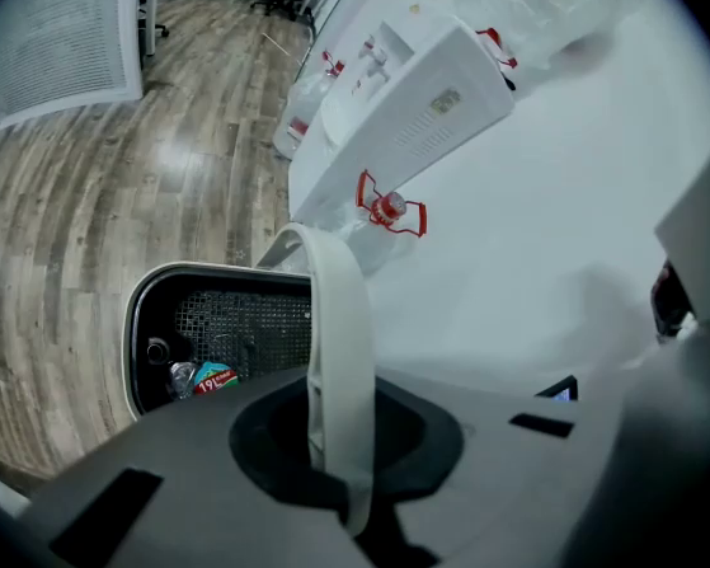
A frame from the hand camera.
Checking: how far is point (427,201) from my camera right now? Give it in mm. 563
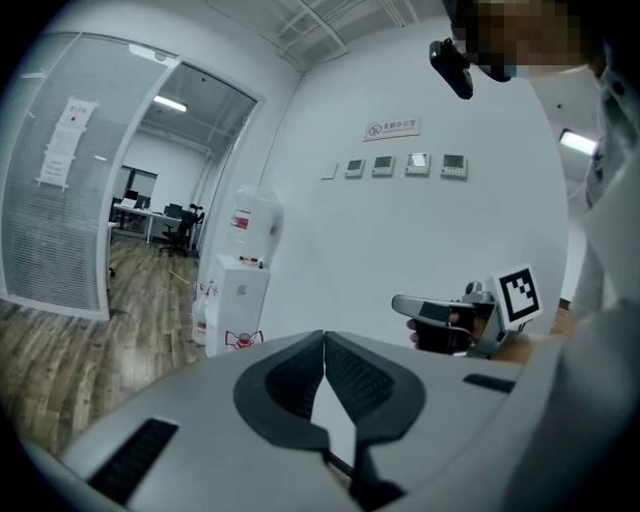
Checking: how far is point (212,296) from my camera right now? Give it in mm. 870
